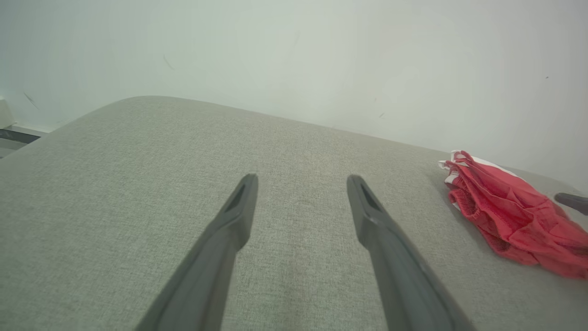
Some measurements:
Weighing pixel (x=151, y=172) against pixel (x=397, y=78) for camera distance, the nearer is pixel (x=151, y=172).
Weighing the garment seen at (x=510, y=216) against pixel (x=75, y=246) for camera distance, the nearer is pixel (x=75, y=246).
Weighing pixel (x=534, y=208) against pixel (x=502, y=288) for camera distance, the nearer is pixel (x=502, y=288).
